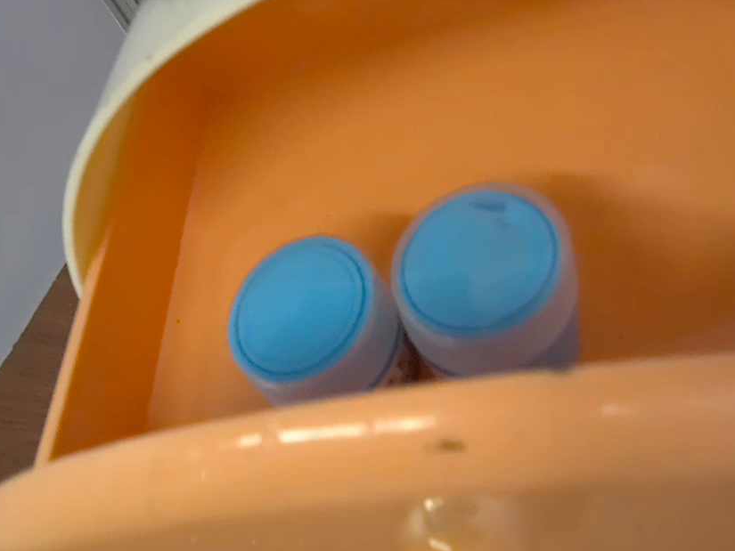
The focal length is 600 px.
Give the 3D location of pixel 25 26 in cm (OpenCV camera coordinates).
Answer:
(-30.4, -20.3, 54.4)

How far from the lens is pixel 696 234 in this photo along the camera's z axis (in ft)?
0.39

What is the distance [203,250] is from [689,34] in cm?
12.2

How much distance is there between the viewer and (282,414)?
0.06 metres

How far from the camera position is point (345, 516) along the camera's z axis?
0.06 meters

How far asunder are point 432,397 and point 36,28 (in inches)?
24.57

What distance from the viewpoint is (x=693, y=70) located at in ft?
0.45

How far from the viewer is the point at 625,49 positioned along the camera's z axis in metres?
0.14

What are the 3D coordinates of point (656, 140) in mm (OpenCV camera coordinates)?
(60, -25, 132)

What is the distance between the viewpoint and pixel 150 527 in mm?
62

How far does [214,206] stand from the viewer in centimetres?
16.3

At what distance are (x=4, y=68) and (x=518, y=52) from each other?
527 mm

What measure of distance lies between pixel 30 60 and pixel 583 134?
1.839 ft

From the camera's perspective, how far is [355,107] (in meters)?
0.16

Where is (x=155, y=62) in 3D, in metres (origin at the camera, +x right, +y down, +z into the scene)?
(-0.038, -0.034, 0.109)

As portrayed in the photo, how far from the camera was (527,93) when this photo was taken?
148 mm

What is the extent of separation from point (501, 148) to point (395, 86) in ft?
0.12
